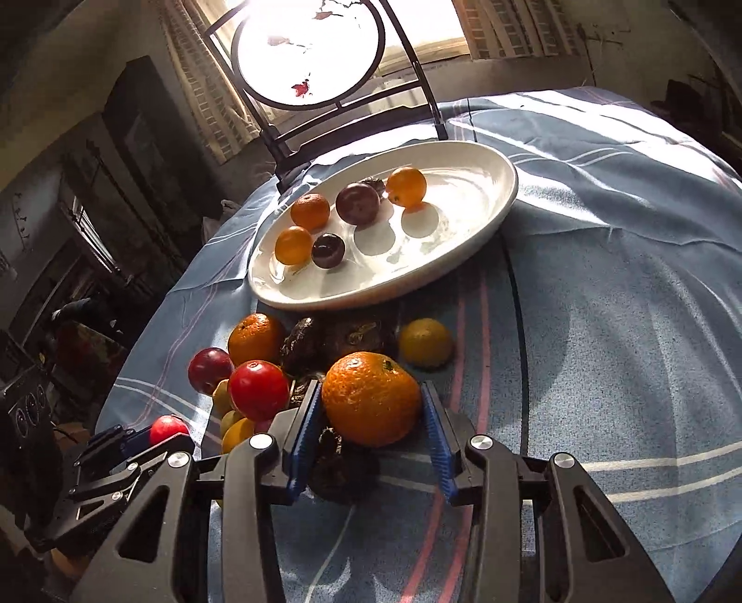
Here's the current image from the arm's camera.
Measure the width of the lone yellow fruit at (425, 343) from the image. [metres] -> Measured across, the lone yellow fruit at (425, 343) comes to 0.028 m.
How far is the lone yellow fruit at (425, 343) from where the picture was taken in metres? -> The lone yellow fruit at (425, 343) lies at roughly 0.134 m from the camera.
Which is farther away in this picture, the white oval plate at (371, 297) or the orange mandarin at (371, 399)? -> Between the white oval plate at (371, 297) and the orange mandarin at (371, 399), the object deeper in the scene is the white oval plate.
